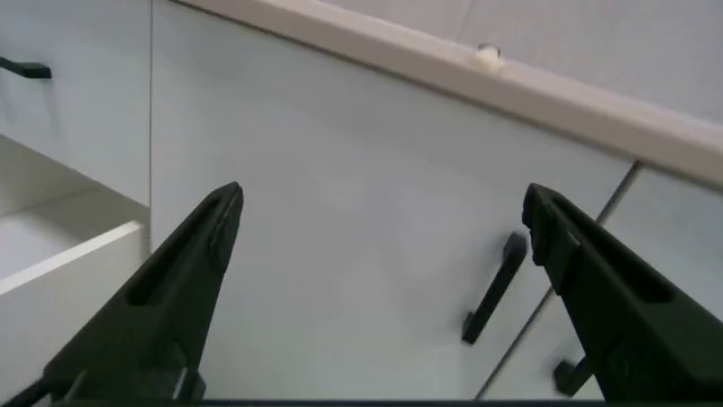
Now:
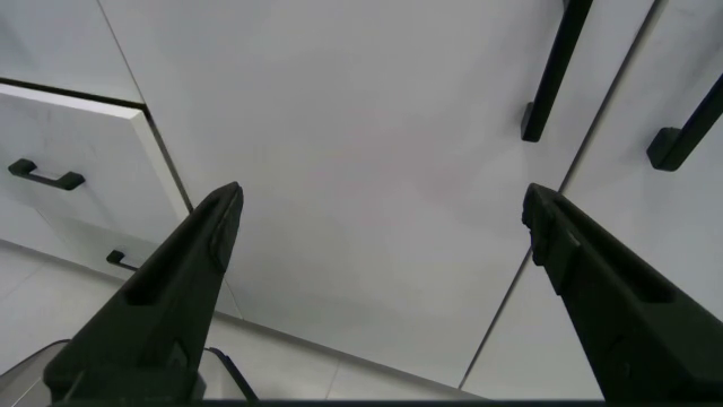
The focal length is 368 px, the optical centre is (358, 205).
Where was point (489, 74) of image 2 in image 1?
[444, 283]
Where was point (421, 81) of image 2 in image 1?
[392, 272]
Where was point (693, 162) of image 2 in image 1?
[584, 391]
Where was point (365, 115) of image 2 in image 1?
[341, 282]
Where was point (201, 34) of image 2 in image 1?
hidden
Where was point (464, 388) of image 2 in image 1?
out of view
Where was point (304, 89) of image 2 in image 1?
[297, 247]
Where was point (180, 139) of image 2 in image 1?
hidden
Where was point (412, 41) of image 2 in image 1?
[393, 244]
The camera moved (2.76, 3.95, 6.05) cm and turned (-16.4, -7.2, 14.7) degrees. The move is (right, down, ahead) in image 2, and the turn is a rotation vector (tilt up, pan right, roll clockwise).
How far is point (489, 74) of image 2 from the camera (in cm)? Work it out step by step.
In image 1: (444, 283)
Lens distortion: small
Without the rotation = (444, 283) rotated by (16.4, 7.2, -14.7) degrees = (497, 147)
Disparity in y = 147 − 74 = 73 px
Pixels from centre = 147 − 205 = -58 px
Depth = (focal length × move down − pixels from centre × move ahead) / disparity = (368 × 3.95 − (-58) × 6.05) / 73 = (1453.6 − (-350.9)) / 73 = 1804.5 / 73 = 24.7 cm
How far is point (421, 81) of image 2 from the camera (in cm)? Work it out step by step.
In image 1: (392, 272)
Lens distortion: small
Without the rotation = (392, 272) rotated by (16.4, 7.2, -14.7) degrees = (441, 150)
Disparity in y = 150 − 81 = 69 px
Pixels from centre = 150 − 205 = -55 px
Depth = (focal length × move down − pixels from centre × move ahead) / disparity = (368 × 3.95 − (-55) × 6.05) / 69 = (1453.6 − (-332.75)) / 69 = 1786.35 / 69 = 25.9 cm
